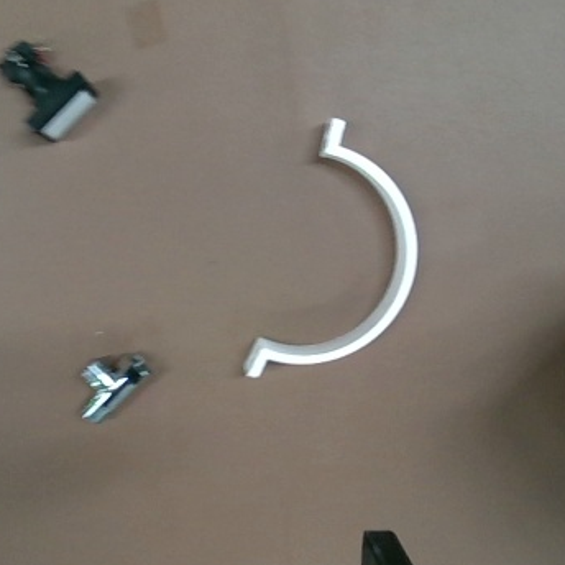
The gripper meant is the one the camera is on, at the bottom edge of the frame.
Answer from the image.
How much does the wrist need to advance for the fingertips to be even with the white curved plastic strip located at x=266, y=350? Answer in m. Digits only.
0.31
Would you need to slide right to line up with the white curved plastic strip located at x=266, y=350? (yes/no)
Yes.
